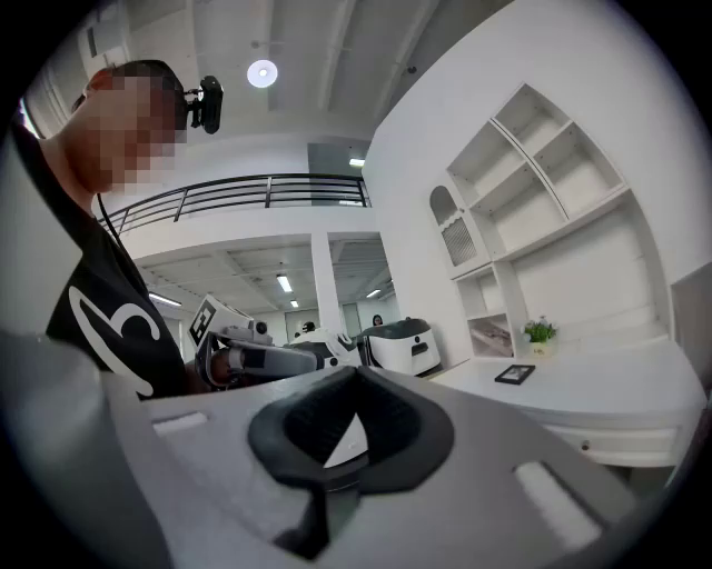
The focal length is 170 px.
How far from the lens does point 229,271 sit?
2677 millimetres

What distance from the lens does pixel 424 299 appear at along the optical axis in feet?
5.375

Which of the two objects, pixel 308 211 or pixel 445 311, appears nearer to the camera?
pixel 445 311

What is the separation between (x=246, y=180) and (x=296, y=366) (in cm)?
329.4

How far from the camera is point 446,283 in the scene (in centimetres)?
134.9

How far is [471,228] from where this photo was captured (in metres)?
0.812

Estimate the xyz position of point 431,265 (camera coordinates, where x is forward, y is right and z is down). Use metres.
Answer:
(1.512, 0.705, -0.180)

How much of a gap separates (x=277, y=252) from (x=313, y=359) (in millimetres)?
2954

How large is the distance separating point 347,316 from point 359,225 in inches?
131.76

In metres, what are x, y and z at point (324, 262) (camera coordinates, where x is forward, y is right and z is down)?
(1.998, -0.394, -0.256)

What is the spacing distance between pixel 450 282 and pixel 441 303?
0.719 ft

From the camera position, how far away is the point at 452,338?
1.306m

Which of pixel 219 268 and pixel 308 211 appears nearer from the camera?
pixel 308 211

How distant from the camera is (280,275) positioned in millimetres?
2902

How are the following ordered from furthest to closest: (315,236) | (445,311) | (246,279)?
(246,279) → (315,236) → (445,311)

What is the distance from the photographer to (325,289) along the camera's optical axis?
190.1 centimetres

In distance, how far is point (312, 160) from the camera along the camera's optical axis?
126.78 inches
